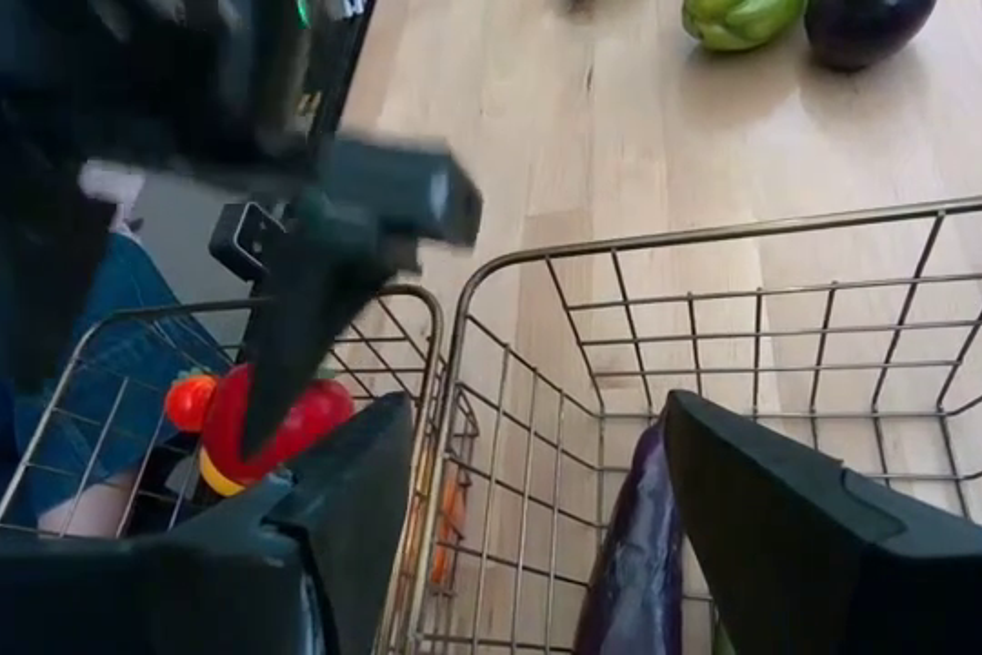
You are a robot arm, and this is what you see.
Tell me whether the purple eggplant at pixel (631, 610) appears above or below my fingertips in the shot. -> Below
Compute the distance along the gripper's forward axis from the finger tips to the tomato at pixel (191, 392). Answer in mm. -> Approx. 206 millimeters
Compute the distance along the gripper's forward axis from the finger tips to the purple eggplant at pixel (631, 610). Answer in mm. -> Approx. 85 millimeters
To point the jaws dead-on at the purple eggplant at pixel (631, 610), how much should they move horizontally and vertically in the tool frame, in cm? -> Right: 5.1 centimeters, then down: 13.4 centimeters
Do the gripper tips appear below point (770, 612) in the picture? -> No
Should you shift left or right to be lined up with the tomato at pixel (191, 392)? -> Left
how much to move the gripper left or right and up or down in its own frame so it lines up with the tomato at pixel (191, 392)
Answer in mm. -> Left: 177 millimeters, then down: 97 millimeters
